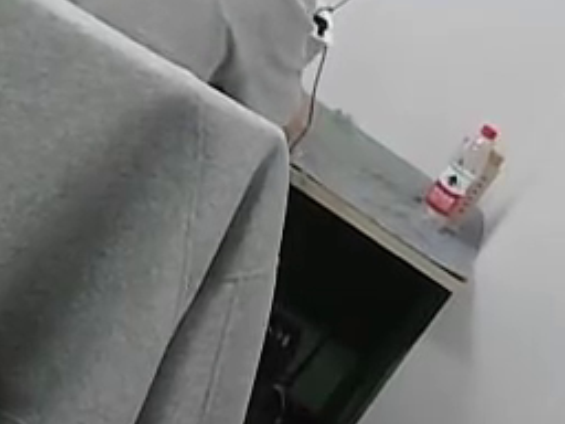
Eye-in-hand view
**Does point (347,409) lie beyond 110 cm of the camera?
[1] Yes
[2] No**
[1]

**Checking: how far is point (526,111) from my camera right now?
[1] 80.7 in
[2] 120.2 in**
[1]

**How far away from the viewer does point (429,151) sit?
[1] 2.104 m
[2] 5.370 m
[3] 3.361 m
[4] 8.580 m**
[1]

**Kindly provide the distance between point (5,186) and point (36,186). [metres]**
0.021 m

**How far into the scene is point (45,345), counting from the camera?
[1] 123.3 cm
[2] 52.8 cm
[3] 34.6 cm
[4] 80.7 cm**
[4]

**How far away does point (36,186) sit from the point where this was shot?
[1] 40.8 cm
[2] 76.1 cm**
[2]

